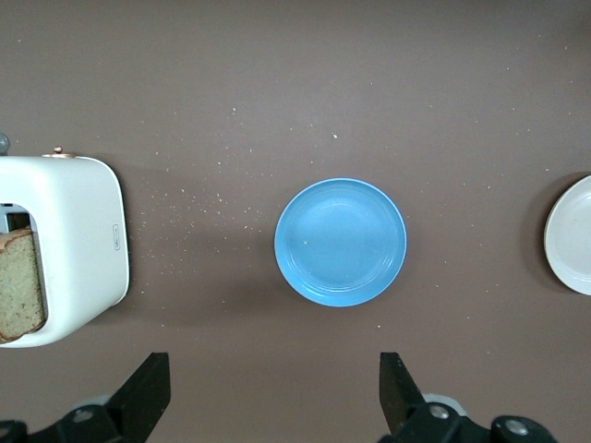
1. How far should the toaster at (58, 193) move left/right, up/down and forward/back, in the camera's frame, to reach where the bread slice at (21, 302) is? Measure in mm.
left 24 millimeters, down 118 millimeters and back 23 millimeters
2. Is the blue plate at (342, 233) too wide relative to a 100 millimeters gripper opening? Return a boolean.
true
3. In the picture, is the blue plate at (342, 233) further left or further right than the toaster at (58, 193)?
right
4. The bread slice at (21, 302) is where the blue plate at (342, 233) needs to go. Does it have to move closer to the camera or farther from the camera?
closer
